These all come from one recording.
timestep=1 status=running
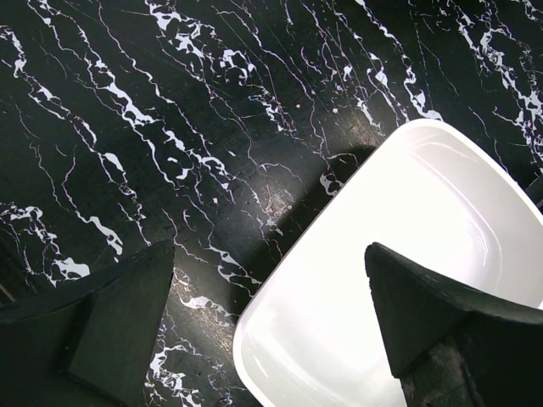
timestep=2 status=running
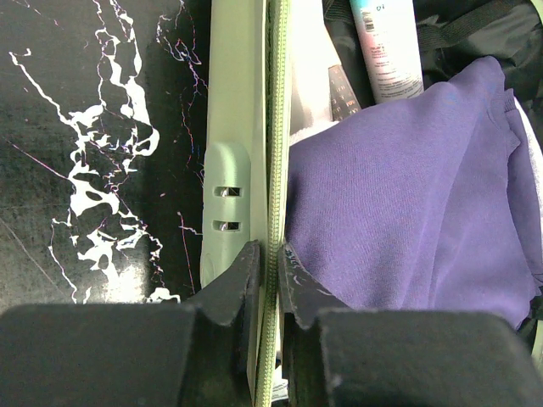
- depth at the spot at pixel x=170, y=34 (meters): 0.231
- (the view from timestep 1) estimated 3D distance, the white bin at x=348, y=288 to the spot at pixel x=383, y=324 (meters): 0.301
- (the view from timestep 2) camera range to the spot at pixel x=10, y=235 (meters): 0.186
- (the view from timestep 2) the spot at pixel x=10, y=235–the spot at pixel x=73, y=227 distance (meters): 0.031
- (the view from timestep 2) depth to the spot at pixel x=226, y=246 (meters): 0.165
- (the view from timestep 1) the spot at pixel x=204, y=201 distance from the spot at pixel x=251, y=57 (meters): 0.185
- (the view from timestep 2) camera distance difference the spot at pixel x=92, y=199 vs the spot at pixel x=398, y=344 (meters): 0.177
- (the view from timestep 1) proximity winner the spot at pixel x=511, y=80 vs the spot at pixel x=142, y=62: spot at pixel x=142, y=62
